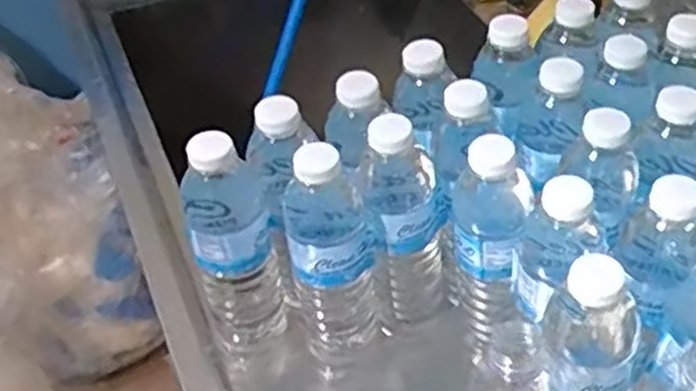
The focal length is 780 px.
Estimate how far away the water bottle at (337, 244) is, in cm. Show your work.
Opposite edges: (311, 142), (353, 361)
Actual size ≈ 17.1 cm
Size in pixels = √((353 − 311)² + (361 − 142)²) = 223 px
Distance from the camera = focal length × actual size ÷ size in pixels = 780 × 17.1 ÷ 223 = 59.8 cm
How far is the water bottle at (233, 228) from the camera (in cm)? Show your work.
Opposite edges: (209, 130), (253, 351)
Actual size ≈ 17.4 cm
Size in pixels = √((253 − 209)² + (351 − 130)²) = 225 px
Distance from the camera = focal length × actual size ÷ size in pixels = 780 × 17.4 ÷ 225 = 60.3 cm
